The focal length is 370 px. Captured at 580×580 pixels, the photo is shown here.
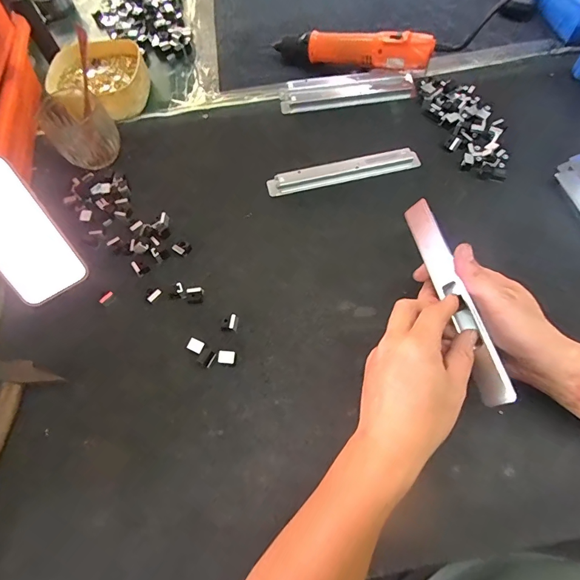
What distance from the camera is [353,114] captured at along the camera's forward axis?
0.55m

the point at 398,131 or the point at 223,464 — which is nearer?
the point at 223,464

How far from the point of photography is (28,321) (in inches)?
16.30

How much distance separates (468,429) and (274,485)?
0.19 m

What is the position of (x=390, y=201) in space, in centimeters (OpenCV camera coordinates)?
(13.1, -11.6, 48.1)

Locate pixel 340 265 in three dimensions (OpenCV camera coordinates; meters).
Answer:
(0.060, -0.030, 0.444)

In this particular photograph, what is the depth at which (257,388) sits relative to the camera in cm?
37.9

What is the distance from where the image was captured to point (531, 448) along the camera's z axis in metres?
0.34

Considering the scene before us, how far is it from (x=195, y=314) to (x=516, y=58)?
0.63 meters

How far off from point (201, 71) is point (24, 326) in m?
0.47

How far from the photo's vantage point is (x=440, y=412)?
0.28 m

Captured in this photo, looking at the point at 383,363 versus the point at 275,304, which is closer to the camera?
the point at 383,363

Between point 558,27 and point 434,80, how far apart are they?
0.25 m

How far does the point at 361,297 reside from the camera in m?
0.42

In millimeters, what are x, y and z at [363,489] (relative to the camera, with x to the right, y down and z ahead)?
(53, 146, 269)

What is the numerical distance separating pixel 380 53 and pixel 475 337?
0.45 metres

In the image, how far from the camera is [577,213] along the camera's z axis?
443 millimetres

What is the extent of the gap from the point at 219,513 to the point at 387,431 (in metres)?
0.18

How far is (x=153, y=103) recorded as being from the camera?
597 mm

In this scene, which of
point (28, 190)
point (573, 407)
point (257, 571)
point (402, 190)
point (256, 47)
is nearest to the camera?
point (257, 571)

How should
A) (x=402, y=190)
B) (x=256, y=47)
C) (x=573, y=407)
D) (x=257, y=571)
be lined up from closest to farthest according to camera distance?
(x=257, y=571)
(x=573, y=407)
(x=402, y=190)
(x=256, y=47)

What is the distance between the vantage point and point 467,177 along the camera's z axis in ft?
1.59

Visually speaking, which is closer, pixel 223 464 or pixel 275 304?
pixel 223 464
